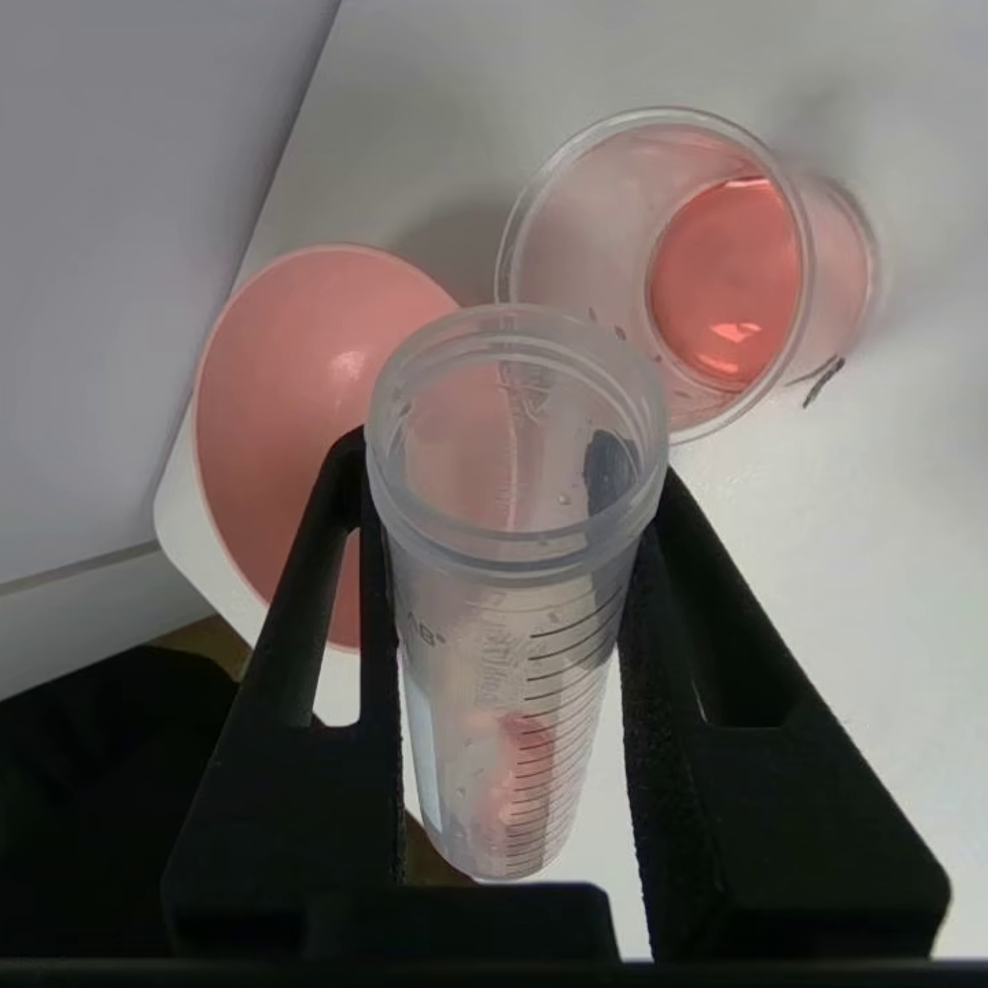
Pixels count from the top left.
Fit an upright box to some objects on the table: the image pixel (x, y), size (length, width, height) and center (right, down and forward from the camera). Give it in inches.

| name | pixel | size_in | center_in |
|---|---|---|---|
| clear plastic cup | [741, 273] | [3.2, 3.2, 4.2] | [2.4, -2.4, 10.5] |

